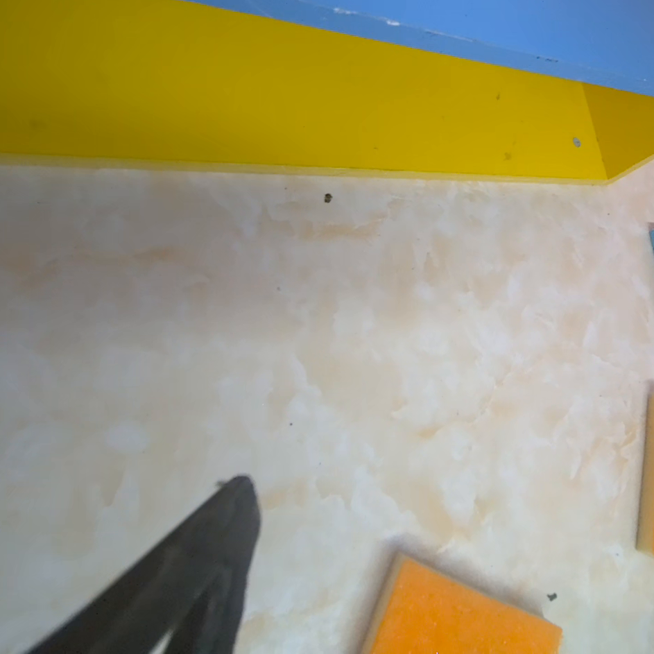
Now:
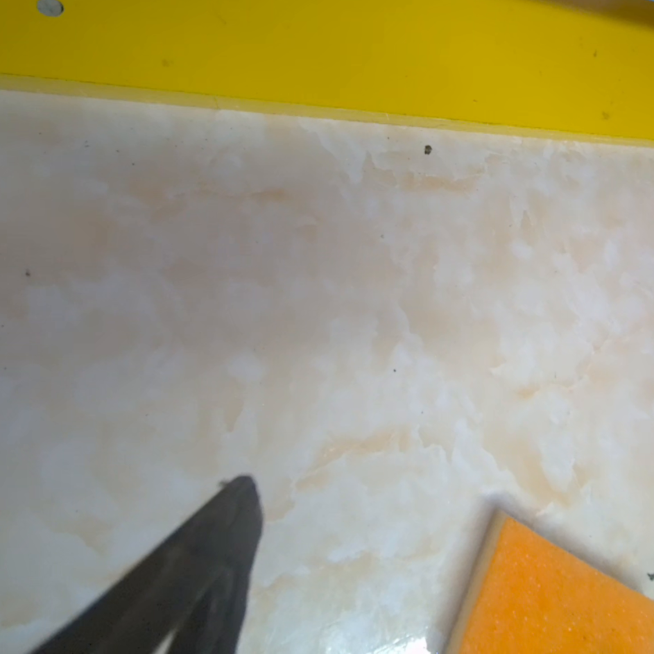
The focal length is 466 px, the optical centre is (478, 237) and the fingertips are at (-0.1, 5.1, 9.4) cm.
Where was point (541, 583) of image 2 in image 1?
[437, 621]
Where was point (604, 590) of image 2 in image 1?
[501, 618]
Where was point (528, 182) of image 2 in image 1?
[432, 223]
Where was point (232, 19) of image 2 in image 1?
[112, 76]
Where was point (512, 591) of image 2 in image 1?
[408, 633]
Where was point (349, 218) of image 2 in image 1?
[243, 272]
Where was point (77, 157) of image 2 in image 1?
out of view
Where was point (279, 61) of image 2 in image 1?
[165, 117]
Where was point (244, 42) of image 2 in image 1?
[125, 99]
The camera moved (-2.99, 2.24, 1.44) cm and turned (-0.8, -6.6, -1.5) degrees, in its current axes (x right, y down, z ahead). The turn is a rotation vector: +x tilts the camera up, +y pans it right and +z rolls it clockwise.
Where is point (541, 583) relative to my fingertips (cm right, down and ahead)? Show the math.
Match in image 1: (437, 621)
Lens distortion: small
Corrected for the turn = (437, 621) rotated by (0.8, 6.6, 1.5) degrees = (481, 608)
Parallax in x = 481 − 541 = -60 px
Pixels from centre = 481 − 478 = 3 px
Depth = (focal length × move right − pixels from centre × move ahead) ÷ parallax = (466 × (-2.99) − 3 × 1.44) ÷ (-60) = (-1393.34 − 4.32) ÷ (-60) = -1397.66 ÷ (-60) = 23.3 cm
Right of the camera ≈ 3.1 cm
Down from the camera ≈ 16.3 cm
Offset = (right, down, depth) − fingertips = (3.1, 16.3, 23.3) − (-0.1, 5.1, 9.4) = (3.2, 11.2, 13.9) cm
Between the fingers? no
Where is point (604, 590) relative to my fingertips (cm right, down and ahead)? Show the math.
Match in image 1: (501, 618)
Lens distortion: small
Corrected for the turn = (501, 618) rotated by (0.8, 6.6, 1.5) degrees = (545, 613)
Parallax in x = 545 − 604 = -59 px
Pixels from centre = 545 − 478 = 67 px
Depth = (focal length × move right − pixels from centre × move ahead) ÷ parallax = (466 × (-2.99) − 67 × 1.44) ÷ (-59) = (-1393.34 − 96.48) ÷ (-59) = -1489.82 ÷ (-59) = 25.3 cm
Right of the camera ≈ 6.9 cm
Down from the camera ≈ 18.0 cm
Offset = (right, down, depth) − fingertips = (6.9, 18.0, 25.3) − (-0.1, 5.1, 9.4) = (7.0, 12.9, 15.9) cm
Between the fingers? no
